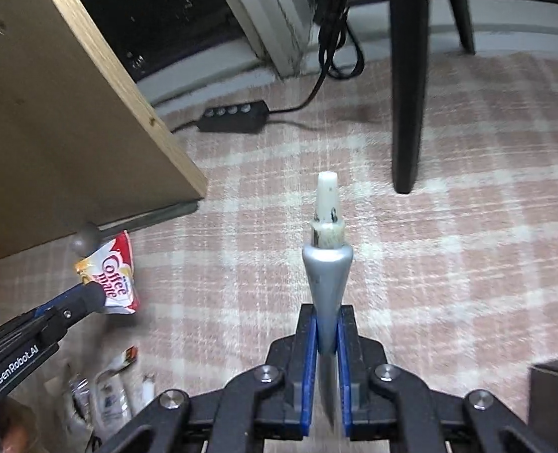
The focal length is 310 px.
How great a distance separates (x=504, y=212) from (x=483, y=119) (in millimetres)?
72

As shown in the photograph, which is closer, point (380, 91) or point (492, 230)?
point (492, 230)

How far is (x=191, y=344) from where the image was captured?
0.656 feet

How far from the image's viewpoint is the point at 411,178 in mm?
171

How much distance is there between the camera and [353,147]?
202mm

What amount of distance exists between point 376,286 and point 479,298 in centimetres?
6.1

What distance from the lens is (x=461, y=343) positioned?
0.450 ft

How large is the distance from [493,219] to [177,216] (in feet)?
0.750

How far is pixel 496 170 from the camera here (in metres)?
0.159

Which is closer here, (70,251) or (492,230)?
(492,230)

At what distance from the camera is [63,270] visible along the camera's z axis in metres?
0.295

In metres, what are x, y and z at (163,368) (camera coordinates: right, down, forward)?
(-0.091, 0.105, 0.203)

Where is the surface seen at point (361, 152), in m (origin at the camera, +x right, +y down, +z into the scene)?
(0.054, -0.050, 0.198)

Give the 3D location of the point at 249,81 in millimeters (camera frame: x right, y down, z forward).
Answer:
(-31, -135, 264)

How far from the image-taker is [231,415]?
63 millimetres

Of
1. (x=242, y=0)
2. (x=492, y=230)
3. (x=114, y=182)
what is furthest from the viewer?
(x=114, y=182)

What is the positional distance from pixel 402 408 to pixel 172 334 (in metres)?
0.187

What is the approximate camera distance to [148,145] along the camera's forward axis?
0.198m

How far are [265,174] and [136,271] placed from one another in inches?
5.43

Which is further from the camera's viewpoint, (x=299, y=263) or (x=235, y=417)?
(x=299, y=263)

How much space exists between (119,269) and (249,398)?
0.483 feet

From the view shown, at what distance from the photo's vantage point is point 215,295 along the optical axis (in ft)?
0.672

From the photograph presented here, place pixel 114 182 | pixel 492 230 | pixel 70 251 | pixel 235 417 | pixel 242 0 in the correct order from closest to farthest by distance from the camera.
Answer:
pixel 235 417 < pixel 492 230 < pixel 242 0 < pixel 114 182 < pixel 70 251
